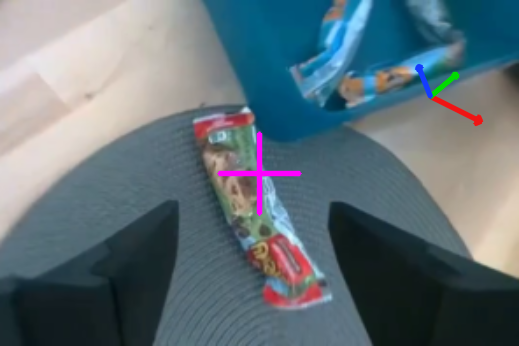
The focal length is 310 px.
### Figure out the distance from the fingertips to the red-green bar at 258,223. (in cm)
8.0 centimeters

